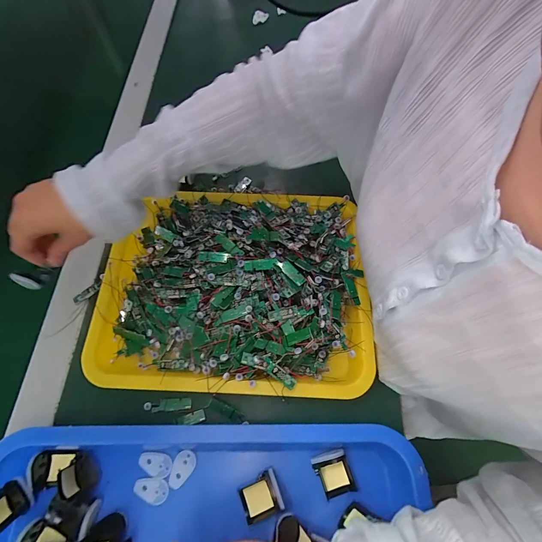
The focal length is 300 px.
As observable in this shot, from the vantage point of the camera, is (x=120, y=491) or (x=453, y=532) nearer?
(x=453, y=532)

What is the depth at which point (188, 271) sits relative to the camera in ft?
1.208

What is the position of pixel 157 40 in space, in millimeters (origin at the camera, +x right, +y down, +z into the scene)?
(-235, -475, 622)

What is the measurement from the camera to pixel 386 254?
27.2 centimetres

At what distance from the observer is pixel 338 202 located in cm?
41.6

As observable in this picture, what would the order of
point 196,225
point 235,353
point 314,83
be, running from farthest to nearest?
1. point 196,225
2. point 235,353
3. point 314,83

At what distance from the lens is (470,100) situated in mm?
194

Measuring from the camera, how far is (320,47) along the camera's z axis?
0.252 m

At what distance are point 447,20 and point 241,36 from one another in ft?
2.080

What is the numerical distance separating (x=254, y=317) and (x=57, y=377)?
0.246 metres

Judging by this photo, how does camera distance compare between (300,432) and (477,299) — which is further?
(300,432)

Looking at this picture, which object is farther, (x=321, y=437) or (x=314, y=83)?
(x=321, y=437)

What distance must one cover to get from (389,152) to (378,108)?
0.168 feet

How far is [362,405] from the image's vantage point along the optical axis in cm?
35.3

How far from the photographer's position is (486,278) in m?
0.193

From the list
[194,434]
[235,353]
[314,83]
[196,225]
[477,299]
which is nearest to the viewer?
[477,299]

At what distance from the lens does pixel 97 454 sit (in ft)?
1.052

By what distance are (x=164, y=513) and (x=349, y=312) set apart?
290mm

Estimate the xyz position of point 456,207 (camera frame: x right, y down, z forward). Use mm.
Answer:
(127, -43, 206)

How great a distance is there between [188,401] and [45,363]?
0.177 meters

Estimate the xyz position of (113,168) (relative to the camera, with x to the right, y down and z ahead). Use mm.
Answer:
(-146, -96, 281)

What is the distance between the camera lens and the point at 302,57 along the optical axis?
0.875ft

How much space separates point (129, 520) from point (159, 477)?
46mm
